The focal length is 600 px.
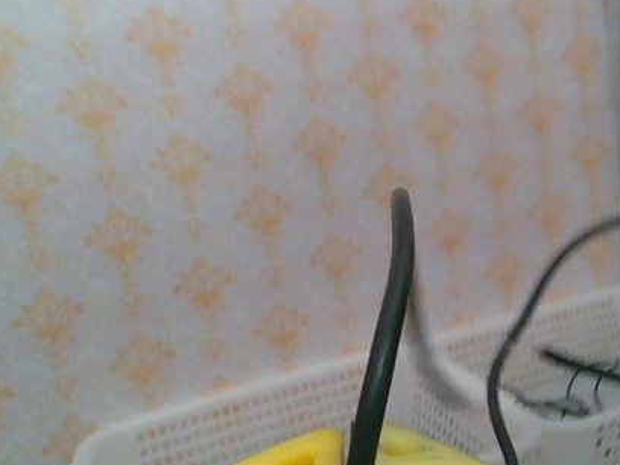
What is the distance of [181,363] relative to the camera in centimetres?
60.7

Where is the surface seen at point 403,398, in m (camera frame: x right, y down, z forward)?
(0.100, 0.178, 0.632)

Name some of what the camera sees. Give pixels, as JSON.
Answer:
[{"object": "black cable", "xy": [394, 309]}]

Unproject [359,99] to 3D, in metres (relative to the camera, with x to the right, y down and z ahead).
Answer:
(0.054, -0.143, 0.643)

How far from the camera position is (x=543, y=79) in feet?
2.338

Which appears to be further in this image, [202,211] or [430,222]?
[430,222]

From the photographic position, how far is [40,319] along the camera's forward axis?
0.564m

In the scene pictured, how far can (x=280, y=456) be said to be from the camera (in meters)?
0.080

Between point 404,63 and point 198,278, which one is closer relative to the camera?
point 198,278

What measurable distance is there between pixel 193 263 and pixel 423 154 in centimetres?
28.0

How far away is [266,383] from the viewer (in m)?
0.621

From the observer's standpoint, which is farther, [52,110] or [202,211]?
[202,211]

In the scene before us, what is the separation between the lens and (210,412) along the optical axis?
0.603m

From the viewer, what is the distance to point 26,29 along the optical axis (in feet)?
1.776

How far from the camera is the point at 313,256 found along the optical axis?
641mm

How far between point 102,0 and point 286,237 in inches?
11.12

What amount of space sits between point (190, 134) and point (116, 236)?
120mm

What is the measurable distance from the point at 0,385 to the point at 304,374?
0.284 meters
